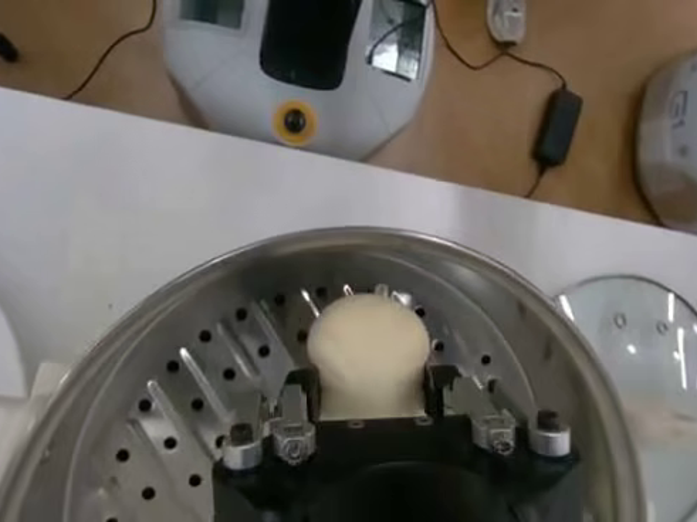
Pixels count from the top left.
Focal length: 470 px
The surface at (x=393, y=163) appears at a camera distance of 122.4cm.
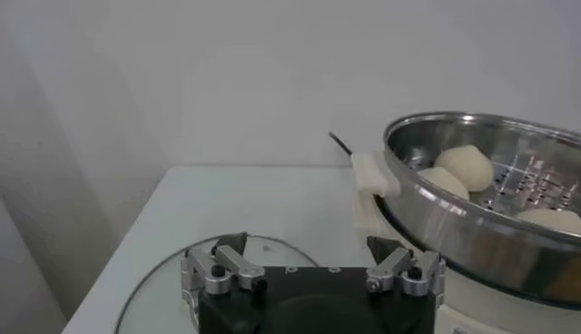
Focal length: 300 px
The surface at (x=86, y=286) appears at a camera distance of 88.4cm.
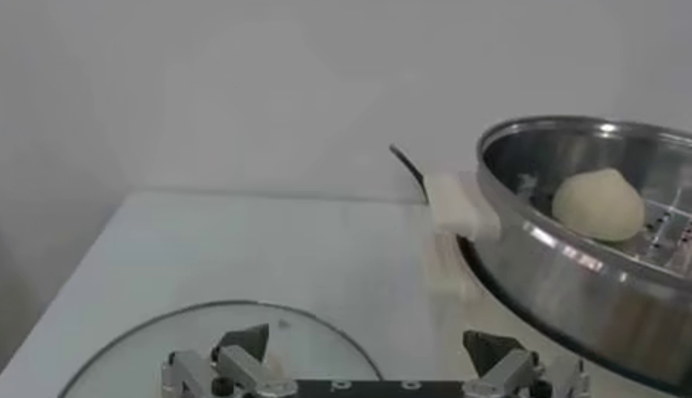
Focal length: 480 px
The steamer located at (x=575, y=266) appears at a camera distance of 28.1cm.
